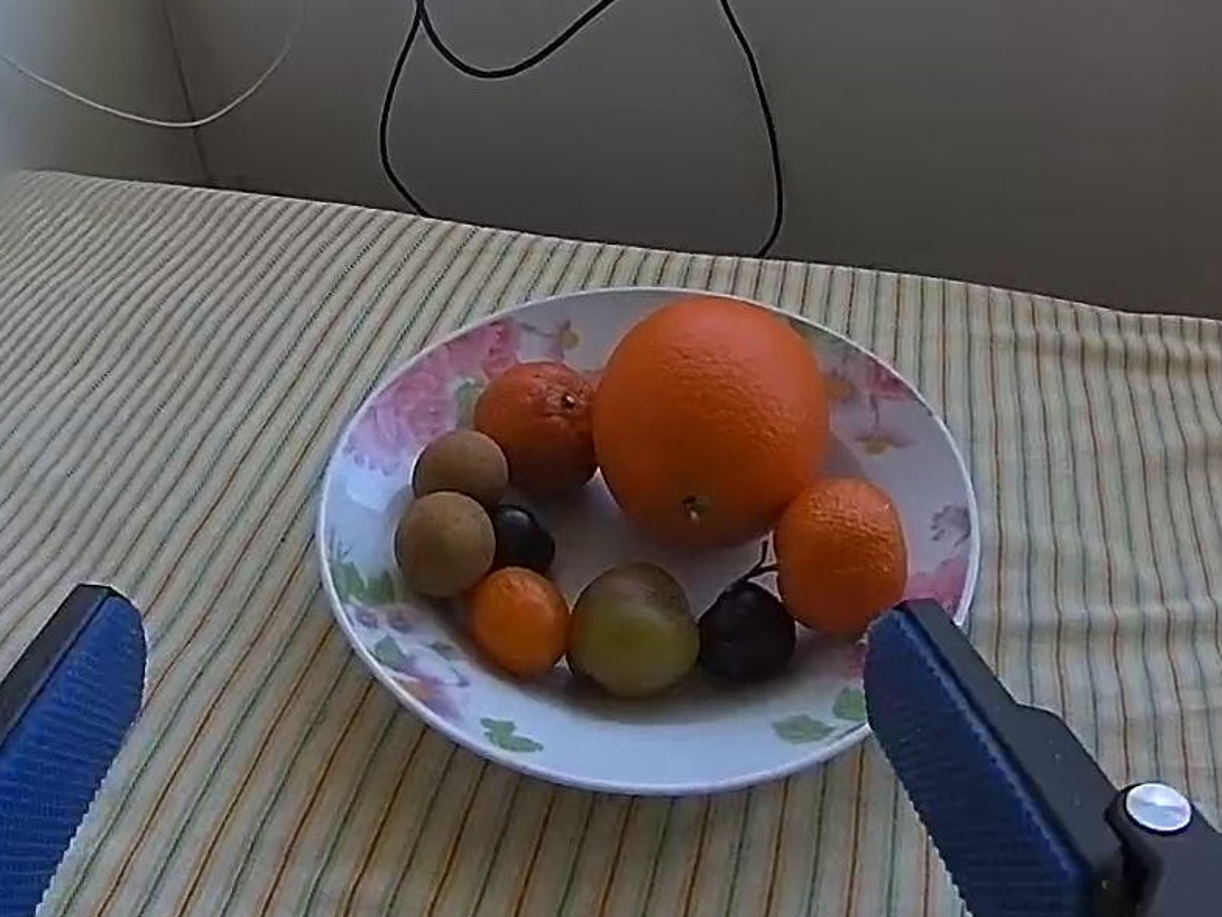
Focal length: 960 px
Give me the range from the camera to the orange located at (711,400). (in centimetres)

22.3 centimetres

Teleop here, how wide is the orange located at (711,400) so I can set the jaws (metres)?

0.058 metres

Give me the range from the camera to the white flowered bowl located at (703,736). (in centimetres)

19.7 centimetres

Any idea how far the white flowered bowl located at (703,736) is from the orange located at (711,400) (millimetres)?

78 millimetres

